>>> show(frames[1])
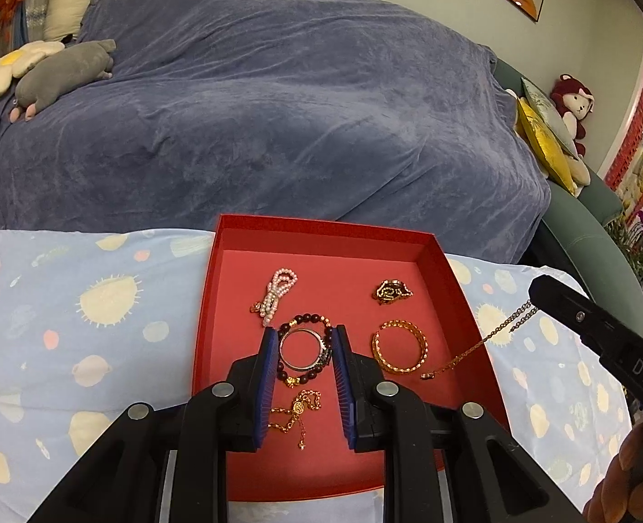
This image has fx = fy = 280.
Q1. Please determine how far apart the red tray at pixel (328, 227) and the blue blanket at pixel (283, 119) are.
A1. Approx. 46.5 centimeters

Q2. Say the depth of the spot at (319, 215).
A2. Approx. 74.2 centimeters

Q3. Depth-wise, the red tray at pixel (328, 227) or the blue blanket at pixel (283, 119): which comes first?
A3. The red tray

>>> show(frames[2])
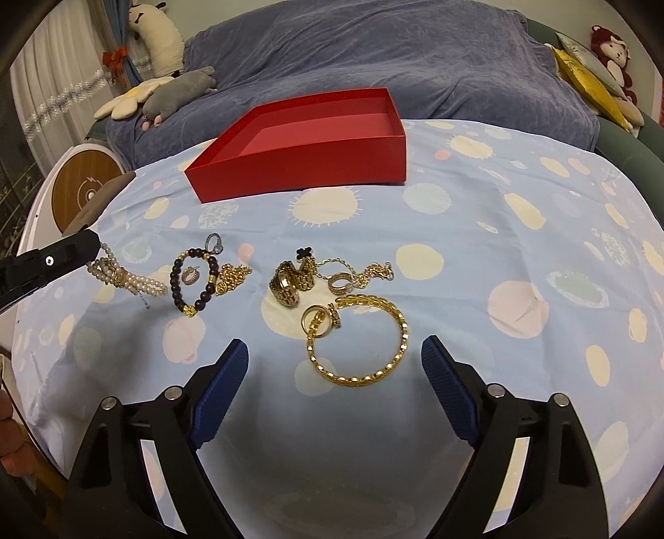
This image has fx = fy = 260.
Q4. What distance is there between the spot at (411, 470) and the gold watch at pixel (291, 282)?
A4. Approx. 13.5 centimeters

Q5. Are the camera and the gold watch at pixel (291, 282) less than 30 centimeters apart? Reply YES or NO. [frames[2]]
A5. YES

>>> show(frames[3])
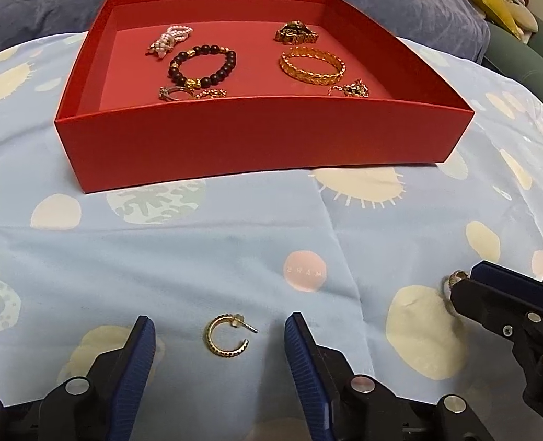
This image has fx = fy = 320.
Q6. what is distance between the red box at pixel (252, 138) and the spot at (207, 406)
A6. Approx. 12.0 centimeters

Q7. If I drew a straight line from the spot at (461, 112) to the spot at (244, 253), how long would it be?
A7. Approx. 16.0 centimeters

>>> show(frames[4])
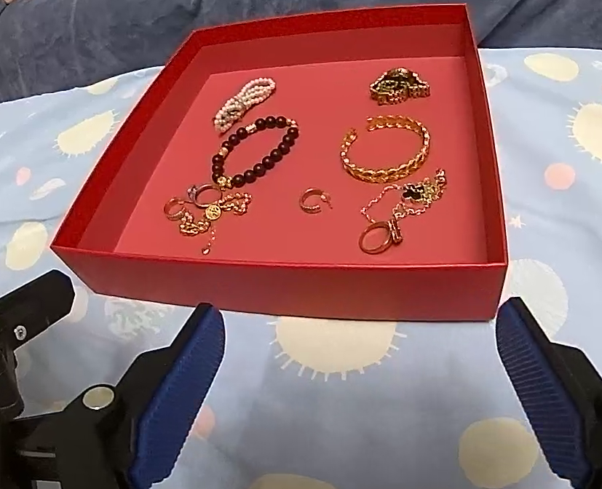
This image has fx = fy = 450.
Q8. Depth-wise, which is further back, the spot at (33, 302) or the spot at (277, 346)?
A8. The spot at (277, 346)

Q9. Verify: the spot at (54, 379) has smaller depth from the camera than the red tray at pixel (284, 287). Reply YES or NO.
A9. NO

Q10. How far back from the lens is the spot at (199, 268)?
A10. Approx. 20.5 centimeters

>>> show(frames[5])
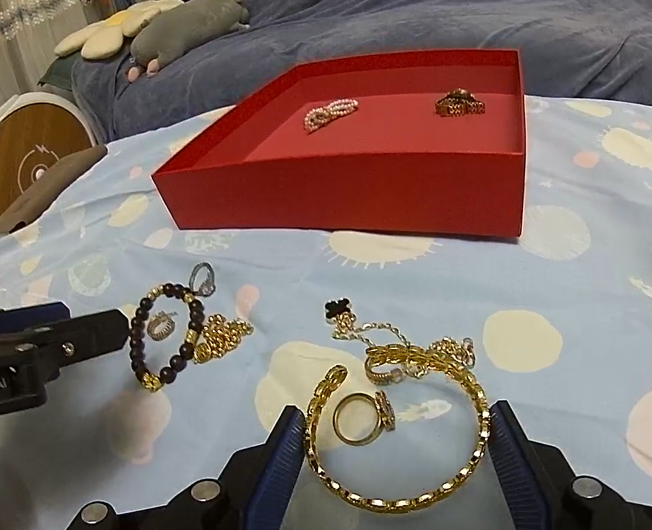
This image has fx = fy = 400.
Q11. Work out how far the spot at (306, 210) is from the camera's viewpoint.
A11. Approx. 23.7 centimeters

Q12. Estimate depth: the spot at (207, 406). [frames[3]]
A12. Approx. 10.3 centimeters

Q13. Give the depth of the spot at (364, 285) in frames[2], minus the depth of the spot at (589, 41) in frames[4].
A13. -43.4 centimeters

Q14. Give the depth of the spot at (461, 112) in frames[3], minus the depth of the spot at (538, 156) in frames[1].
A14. -78.2 centimeters

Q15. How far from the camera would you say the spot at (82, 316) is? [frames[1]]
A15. Approx. 19.1 centimeters

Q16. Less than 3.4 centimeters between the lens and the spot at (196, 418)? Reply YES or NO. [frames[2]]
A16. NO

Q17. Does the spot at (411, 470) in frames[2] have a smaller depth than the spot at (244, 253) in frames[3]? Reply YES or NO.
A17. YES

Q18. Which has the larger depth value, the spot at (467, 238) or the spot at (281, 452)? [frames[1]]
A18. The spot at (467, 238)

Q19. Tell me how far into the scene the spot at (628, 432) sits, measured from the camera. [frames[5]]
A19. Approx. 10.7 centimeters

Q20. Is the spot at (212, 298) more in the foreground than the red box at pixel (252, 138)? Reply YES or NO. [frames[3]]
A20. YES

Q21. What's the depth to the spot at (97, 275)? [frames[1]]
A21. Approx. 22.3 centimeters

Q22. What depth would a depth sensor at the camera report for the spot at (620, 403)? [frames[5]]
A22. Approx. 11.6 centimeters

